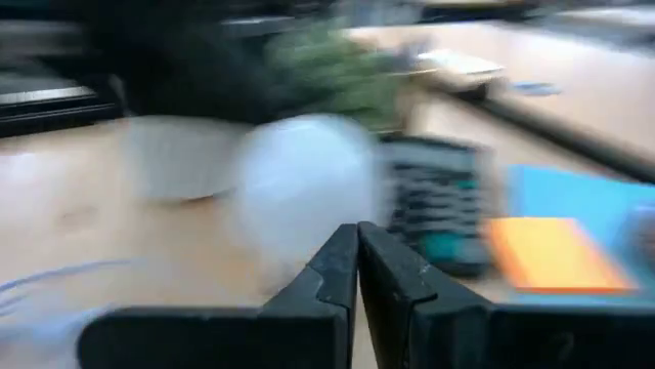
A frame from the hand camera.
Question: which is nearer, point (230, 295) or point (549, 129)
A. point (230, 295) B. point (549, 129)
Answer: A.

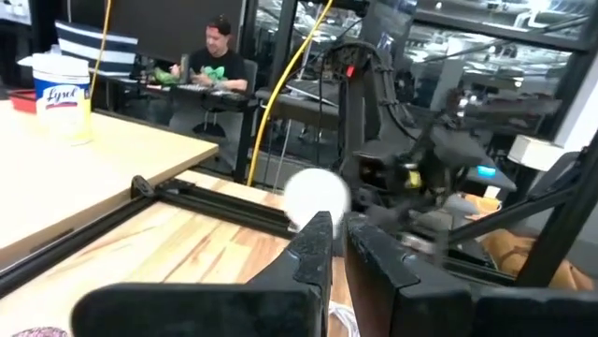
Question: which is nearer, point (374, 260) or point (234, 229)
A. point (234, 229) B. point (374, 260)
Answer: B.

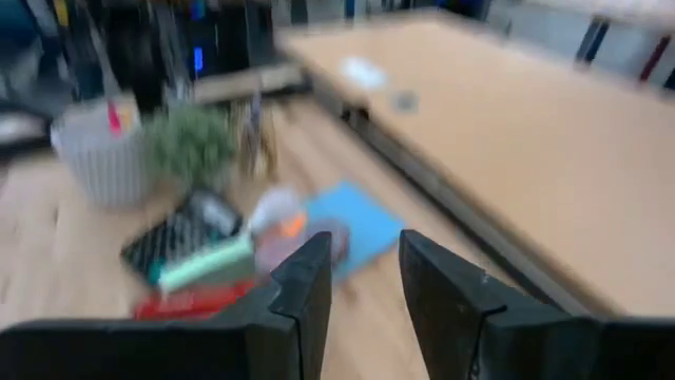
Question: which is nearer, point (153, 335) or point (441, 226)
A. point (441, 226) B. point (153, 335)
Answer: B.

